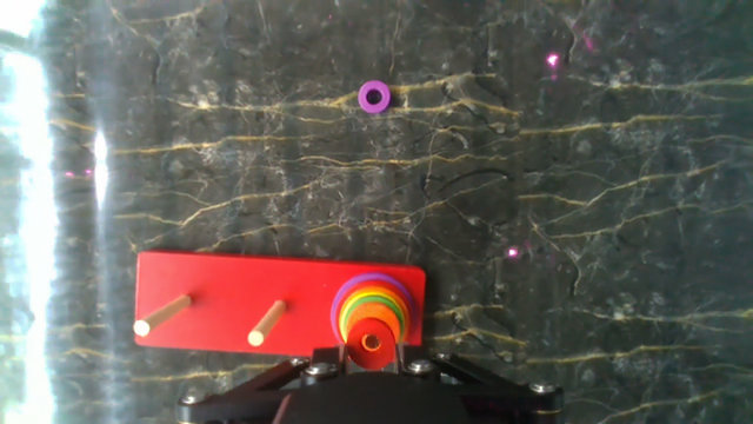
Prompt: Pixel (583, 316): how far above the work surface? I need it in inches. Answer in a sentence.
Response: Measured up from the work surface, pixel (583, 316) is at 0.0 inches.

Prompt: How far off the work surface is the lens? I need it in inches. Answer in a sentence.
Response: The camera is 13.2 inches above the work surface.

